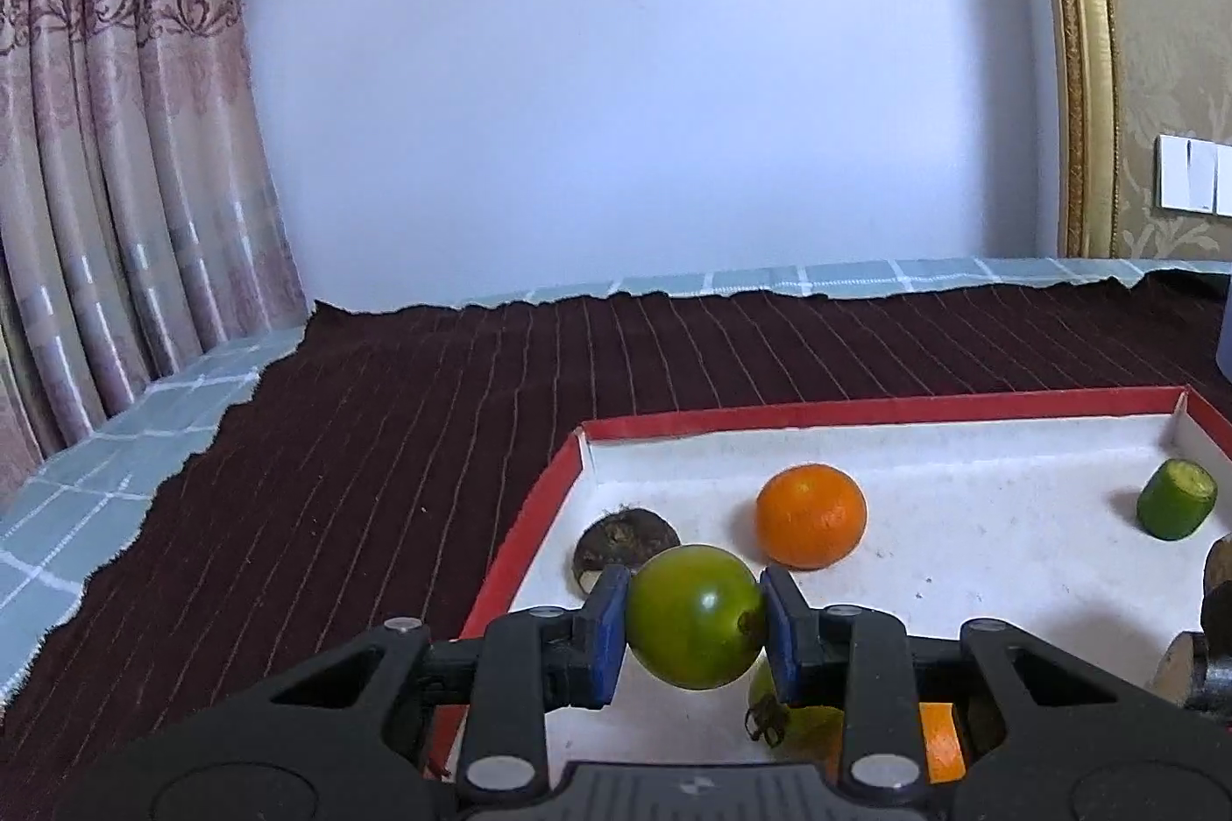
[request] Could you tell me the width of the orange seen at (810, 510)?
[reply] I'd say 4.3 cm.
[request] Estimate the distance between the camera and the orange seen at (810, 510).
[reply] Close to 24.0 cm.
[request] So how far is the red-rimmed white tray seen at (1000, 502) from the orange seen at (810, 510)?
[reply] 9.6 cm or so.
